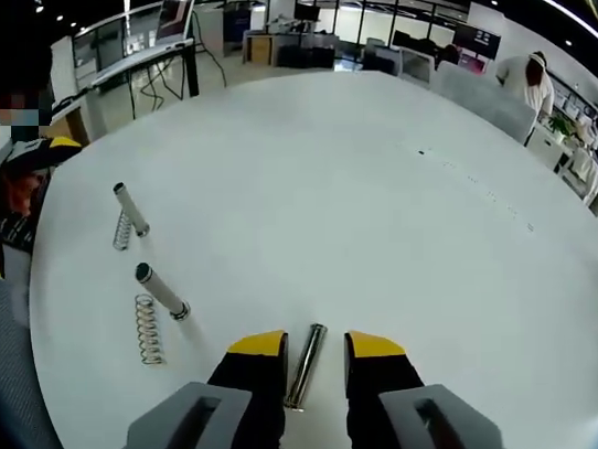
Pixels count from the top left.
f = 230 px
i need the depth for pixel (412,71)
Roughly 5.5 ft.

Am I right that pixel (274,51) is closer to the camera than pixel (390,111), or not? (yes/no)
No.

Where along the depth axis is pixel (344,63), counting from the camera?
Roughly 12.7 ft.

